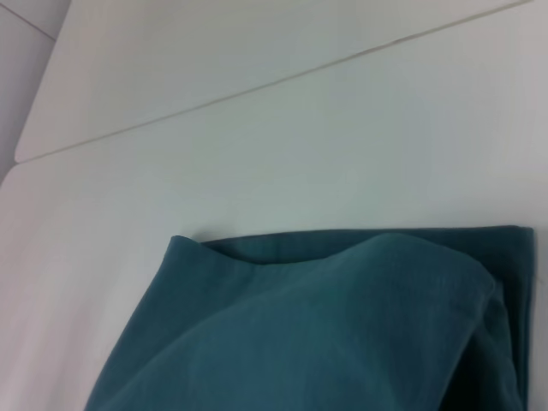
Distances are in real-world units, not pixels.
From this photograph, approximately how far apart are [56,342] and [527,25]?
43.9cm

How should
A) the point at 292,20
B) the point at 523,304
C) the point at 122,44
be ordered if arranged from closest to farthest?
the point at 523,304, the point at 292,20, the point at 122,44

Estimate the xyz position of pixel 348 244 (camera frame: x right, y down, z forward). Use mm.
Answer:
(40, 21, 303)

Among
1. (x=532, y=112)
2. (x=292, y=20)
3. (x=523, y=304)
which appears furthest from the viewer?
(x=292, y=20)

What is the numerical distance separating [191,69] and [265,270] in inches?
10.03

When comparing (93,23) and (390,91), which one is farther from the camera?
(93,23)

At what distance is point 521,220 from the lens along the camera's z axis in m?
0.247

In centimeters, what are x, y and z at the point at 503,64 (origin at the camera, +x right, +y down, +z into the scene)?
(12.2, -7.8, 28.6)

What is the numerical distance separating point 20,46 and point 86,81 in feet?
0.637

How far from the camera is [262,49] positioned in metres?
0.440

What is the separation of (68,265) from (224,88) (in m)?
0.229

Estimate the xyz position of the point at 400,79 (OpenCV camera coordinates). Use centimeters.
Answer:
(7.6, -8.1, 32.9)

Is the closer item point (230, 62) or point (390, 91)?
point (390, 91)

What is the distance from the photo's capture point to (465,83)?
297 millimetres

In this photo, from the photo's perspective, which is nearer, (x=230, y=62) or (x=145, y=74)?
(x=230, y=62)

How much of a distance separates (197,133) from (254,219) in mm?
128

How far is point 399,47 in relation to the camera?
0.341 m

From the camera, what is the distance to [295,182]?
1.150 feet

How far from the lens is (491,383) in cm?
20.7

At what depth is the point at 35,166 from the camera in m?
0.657

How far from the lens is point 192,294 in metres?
0.366

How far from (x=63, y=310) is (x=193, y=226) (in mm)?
170

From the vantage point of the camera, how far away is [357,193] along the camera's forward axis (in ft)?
1.029
